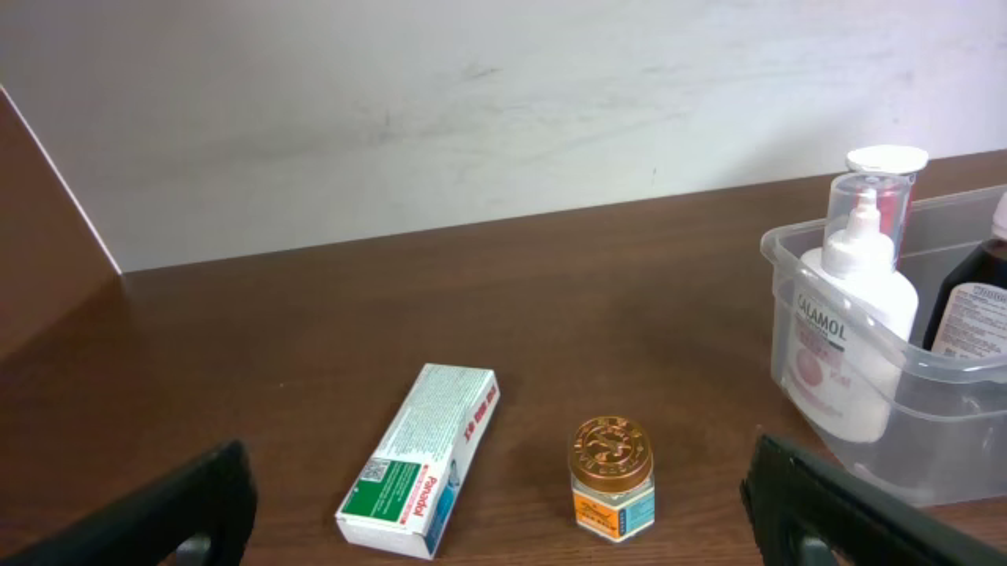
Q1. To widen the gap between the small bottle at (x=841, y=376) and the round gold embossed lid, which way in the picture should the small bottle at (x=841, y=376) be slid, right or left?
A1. right

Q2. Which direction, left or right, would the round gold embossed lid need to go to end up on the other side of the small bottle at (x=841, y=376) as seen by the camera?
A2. right

